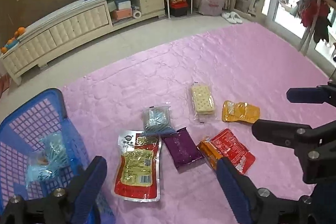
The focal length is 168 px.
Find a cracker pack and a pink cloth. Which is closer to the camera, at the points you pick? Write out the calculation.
Cracker pack: at (203, 99), depth ≈ 35.2 cm
Pink cloth: at (226, 60), depth ≈ 44.7 cm
Compare the depths: 35.2 < 44.7
Closer to the camera: cracker pack
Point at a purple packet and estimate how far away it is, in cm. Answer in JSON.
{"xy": [182, 149], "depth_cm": 30.0}
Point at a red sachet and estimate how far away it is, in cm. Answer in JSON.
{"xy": [233, 149], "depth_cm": 28.9}
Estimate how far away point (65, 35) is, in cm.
122.7
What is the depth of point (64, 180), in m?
0.279
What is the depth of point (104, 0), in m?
1.182
